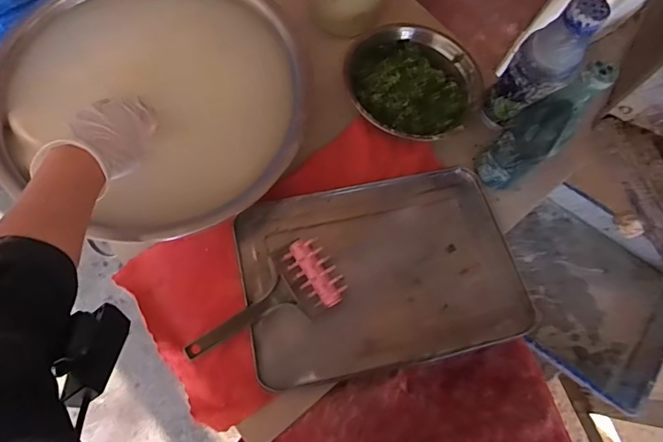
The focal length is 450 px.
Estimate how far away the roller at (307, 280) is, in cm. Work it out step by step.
Endpoints: (184, 347), (347, 285)
Physical size ~ 20.8 cm
Size in the image = sqrt((347 - 184)**2 + (347 - 285)**2) = 174 px
Distance = focal length * physical size / size in the image = 450 * 20.8 / 174 = 53.8 cm
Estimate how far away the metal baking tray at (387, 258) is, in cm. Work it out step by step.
Endpoints: (247, 301), (508, 248)
Physical size ~ 33.8 cm
Size in the image = sqrt((508 - 247)**2 + (301 - 248)**2) = 266 px
Distance = focal length * physical size / size in the image = 450 * 33.8 / 266 = 57.2 cm
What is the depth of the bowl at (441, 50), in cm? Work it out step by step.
Endpoints: (346, 83), (483, 83)
Physical size ~ 19.2 cm
Size in the image = 483 - 346 = 137 px
Distance = focal length * physical size / size in the image = 450 * 19.2 / 137 = 63.1 cm
